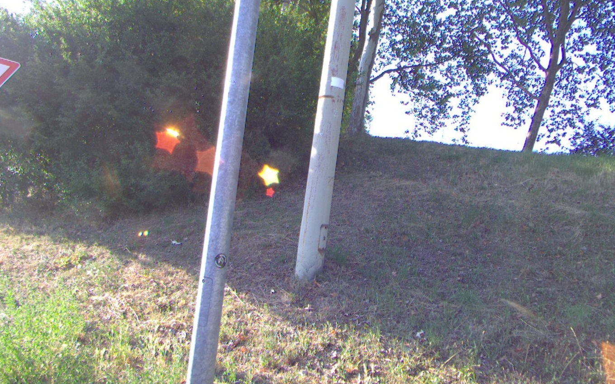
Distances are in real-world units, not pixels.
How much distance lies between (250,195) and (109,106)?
10.0ft

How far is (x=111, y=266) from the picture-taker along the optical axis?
6.72 m

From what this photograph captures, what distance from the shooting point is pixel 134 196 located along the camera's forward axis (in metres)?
8.73

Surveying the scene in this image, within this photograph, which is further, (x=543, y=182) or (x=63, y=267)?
(x=543, y=182)

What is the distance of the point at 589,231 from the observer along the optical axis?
269 inches

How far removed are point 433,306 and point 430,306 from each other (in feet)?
0.17

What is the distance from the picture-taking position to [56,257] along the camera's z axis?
24.1ft

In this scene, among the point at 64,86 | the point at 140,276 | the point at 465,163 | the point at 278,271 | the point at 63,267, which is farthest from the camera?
the point at 465,163

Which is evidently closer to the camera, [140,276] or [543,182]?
[140,276]

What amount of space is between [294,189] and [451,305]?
5.84 meters

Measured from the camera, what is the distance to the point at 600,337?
4049 millimetres

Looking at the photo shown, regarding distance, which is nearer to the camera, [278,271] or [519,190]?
[278,271]

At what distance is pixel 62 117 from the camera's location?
9.44 m

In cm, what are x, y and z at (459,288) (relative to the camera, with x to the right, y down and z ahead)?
(188, 114, 531)

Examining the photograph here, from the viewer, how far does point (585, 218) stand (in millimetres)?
7285

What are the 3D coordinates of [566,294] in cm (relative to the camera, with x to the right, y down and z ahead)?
(310, 117, 508)

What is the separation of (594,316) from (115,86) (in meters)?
8.52

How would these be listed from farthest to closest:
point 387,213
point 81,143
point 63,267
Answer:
point 81,143 → point 387,213 → point 63,267

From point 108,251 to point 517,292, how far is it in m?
6.12

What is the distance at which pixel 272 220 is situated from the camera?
7879 millimetres

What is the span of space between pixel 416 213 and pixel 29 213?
8.33m

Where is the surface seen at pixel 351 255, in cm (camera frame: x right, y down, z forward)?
(64, 87, 631)

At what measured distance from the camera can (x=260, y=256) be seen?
21.0ft
